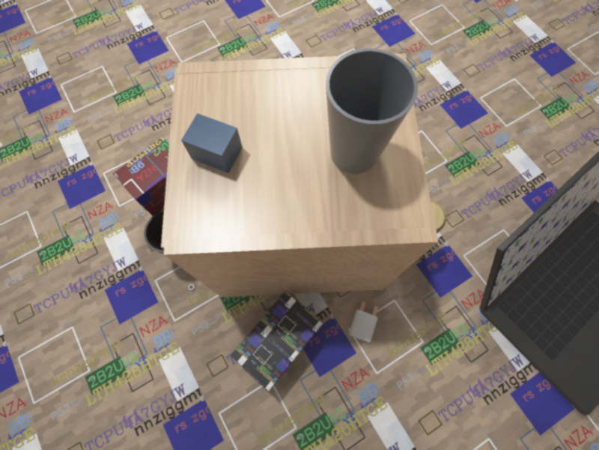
> How far does the camera sit from the block at pixel <213, 142>? (Unit: centimeters) Reply in plain English.
The depth is 38.3 centimetres.
> How far does the camera sit from the laptop at pixel <554, 289>? (Unit: centimeters) Reply in plain English.
The depth is 64.2 centimetres.
> How far does the camera sit from the box at pixel <276, 340>? (Unit: centimeters) Reply in plain English.
The depth is 56.7 centimetres.
> How far does the camera sit from the cup at pixel <368, 98>? (Unit: centimeters) Reply in plain English.
The depth is 37.9 centimetres.
> How far does the camera sit from the point at <263, 311>? (Unit: centimeters) Reply in plain English.
The depth is 64.6 centimetres.
> How far does the camera sit from the point at <502, 289>? (Unit: centimeters) Reply in plain English.
The depth is 62.2 centimetres.
